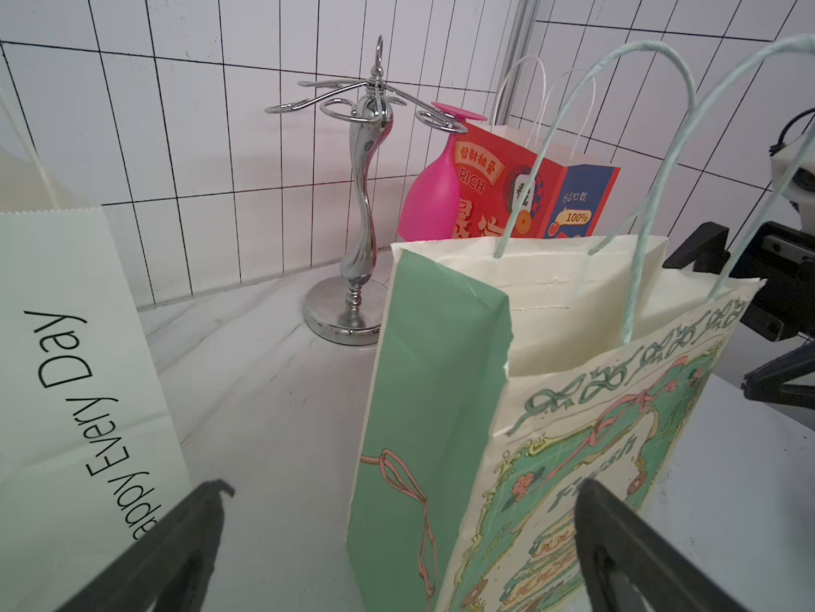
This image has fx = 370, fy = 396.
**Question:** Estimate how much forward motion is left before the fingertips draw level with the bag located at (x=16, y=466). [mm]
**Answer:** 55 millimetres

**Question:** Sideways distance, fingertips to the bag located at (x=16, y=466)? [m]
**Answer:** Left by 0.172 metres

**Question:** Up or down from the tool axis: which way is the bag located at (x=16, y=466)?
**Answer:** Down

